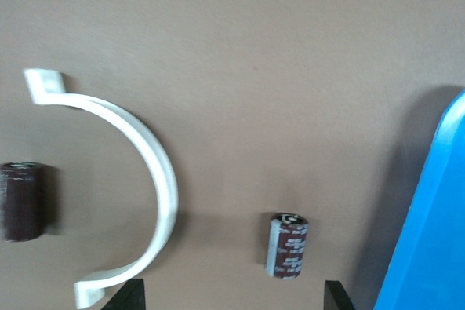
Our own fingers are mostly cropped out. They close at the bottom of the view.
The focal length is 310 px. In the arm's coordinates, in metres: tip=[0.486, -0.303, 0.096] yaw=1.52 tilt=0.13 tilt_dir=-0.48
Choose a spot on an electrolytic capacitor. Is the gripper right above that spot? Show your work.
Electrolytic capacitor: pixel (288, 227)
Going straight down, the gripper lands at: (247, 230)
Error right in the image ≈ 0.032 m
Error up in the image ≈ 0.014 m
Image right, in the arm's axes = (cos(yaw), sin(yaw)) = (cos(1.52), sin(1.52)) = (0.051, 0.999)
Image up, in the arm's axes = (-sin(yaw), cos(yaw)) = (-0.999, 0.051)
Move = error right × image right + error up × image up = 0.032 × (0.051, 0.999) + 0.014 × (-0.999, 0.051) = (-0.012, 0.033) m
Target = tip + move = (0.486, -0.303) + (-0.012, 0.033) = (0.474, -0.270) m
Distance to move = √((-0.012)² + 0.033²) = 0.035 m
Lined up (within 0.02 m)? 0.035 ≥ 0.02, so no
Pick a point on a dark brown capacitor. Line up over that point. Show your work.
Dark brown capacitor: pixel (21, 178)
Going straight down, the gripper lands at: (247, 230)
Error right in the image ≈ -0.178 m
Error up in the image ≈ 0.052 m
Image right, in the arm's axes = (cos(yaw), sin(yaw)) = (cos(1.52), sin(1.52)) = (0.051, 0.999)
Image up, in the arm's axes = (-sin(yaw), cos(yaw)) = (-0.999, 0.051)
Move = error right × image right + error up × image up = -0.178 × (0.051, 0.999) + 0.052 × (-0.999, 0.051) = (-0.061, -0.175) m
Target = tip + move = (0.486, -0.303) + (-0.061, -0.175) = (0.425, -0.478) m
Distance to move = √((-0.061)² + (-0.175)²) = 0.185 m
Lined up before moving (within 0.02 m)? 0.185 ≥ 0.02, so no
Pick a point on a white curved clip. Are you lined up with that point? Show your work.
White curved clip: pixel (45, 85)
Going straight down, the gripper lands at: (247, 230)
Error right in the image ≈ -0.147 m
Error up in the image ≈ 0.123 m
Image right, in the arm's axes = (cos(yaw), sin(yaw)) = (cos(1.52), sin(1.52)) = (0.051, 0.999)
Image up, in the arm's axes = (-sin(yaw), cos(yaw)) = (-0.999, 0.051)
Move = error right × image right + error up × image up = -0.147 × (0.051, 0.999) + 0.123 × (-0.999, 0.051) = (-0.130, -0.141) m
Target = tip + move = (0.486, -0.303) + (-0.130, -0.141) = (0.356, -0.444) m
Distance to move = √((-0.130)² + (-0.141)²) = 0.192 m
Lined up (within 0.02 m)? 0.192 ≥ 0.02, so no
